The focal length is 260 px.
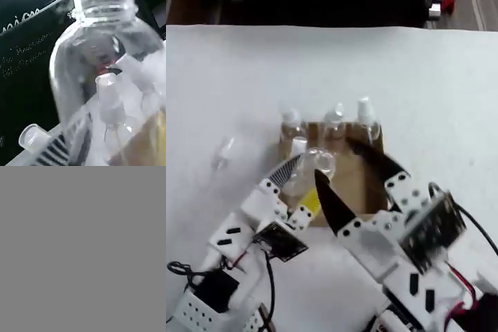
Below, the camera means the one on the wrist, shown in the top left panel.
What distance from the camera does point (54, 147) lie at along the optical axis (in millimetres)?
127

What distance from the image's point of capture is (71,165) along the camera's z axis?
0.396 feet

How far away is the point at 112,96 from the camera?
0.370 feet

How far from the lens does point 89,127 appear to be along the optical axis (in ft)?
0.391

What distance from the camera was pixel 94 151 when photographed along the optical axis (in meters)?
0.121

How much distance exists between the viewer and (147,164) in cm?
11.7

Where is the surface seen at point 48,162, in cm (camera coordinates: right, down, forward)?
(-1.5, 3.5, 12.0)

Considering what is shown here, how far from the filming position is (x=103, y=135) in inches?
4.65

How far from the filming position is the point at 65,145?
0.128m

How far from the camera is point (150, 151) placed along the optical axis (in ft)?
0.385
